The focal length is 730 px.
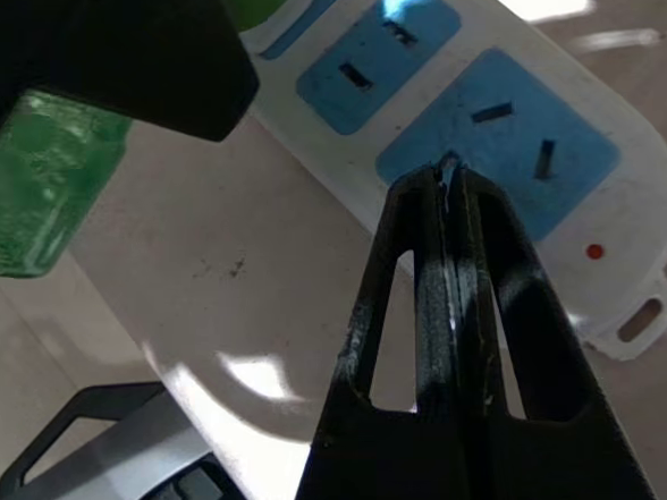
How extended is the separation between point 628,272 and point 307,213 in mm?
78

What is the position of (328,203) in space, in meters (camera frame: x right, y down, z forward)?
(-0.002, -0.012, 0.181)

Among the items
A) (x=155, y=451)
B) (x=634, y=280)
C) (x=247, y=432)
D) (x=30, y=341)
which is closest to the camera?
(x=634, y=280)

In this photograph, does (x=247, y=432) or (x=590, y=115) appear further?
(x=247, y=432)

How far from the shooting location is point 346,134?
0.158m

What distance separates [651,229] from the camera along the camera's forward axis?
0.464 feet

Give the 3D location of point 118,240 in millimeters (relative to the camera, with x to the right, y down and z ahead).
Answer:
(-57, -2, 196)

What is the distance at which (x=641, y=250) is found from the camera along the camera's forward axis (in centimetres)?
14.1

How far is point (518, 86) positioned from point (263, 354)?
0.086m

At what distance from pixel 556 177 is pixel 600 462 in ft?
0.261

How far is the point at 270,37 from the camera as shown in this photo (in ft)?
0.544

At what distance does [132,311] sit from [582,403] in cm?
13.3

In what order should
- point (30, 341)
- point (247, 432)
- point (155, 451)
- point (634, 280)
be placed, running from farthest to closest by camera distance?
point (30, 341), point (155, 451), point (247, 432), point (634, 280)

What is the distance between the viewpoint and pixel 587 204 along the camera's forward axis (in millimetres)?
144

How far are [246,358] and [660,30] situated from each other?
0.420 ft

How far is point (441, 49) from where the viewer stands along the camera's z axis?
0.508 ft

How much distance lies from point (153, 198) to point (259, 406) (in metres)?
0.062

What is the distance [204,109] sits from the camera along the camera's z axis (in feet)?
0.364

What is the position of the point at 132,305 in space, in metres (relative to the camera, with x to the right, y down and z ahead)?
(-0.052, 0.014, 0.191)

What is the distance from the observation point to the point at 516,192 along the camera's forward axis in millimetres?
147

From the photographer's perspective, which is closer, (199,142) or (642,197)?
(642,197)

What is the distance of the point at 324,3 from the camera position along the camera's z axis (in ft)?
0.537

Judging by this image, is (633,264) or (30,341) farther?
(30,341)
